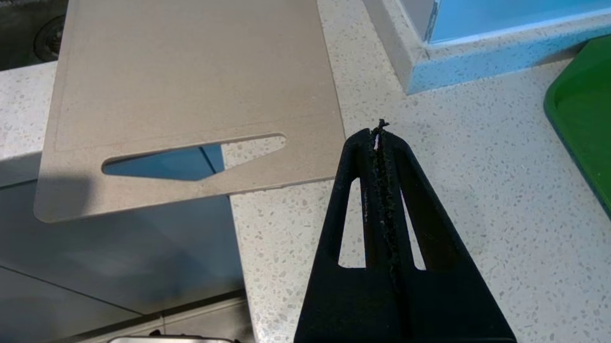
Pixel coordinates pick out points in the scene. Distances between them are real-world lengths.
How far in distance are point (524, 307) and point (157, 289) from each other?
723mm

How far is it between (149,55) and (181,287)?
59.4 centimetres

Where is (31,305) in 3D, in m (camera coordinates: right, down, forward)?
(-0.463, 0.227, 0.739)

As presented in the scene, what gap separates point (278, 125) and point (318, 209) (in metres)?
0.084

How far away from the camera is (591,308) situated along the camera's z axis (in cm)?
27.8

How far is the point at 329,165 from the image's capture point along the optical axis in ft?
1.104

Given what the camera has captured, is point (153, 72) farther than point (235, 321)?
No

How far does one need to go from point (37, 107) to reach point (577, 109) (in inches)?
19.23

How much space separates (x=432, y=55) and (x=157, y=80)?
0.247 metres

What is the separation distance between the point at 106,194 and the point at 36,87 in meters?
0.144

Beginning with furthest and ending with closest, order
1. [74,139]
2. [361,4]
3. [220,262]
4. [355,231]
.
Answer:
[220,262] > [361,4] > [74,139] > [355,231]

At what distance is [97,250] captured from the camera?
23.45 inches

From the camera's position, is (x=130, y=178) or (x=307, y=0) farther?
(x=307, y=0)

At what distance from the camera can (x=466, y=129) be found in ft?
1.146

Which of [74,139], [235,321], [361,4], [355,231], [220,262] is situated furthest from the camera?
[235,321]

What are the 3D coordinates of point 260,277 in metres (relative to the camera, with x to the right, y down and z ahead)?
(-0.032, 0.076, 0.303)

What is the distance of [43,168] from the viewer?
35.2 cm

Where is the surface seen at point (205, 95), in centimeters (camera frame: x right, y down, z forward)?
(-8.9, -6.9, 37.5)

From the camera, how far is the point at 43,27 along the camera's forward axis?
71.3 cm

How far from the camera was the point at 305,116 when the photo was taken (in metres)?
0.360

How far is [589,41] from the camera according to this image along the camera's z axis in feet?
1.174

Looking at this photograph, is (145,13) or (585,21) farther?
(145,13)

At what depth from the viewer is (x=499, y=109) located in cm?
35.8
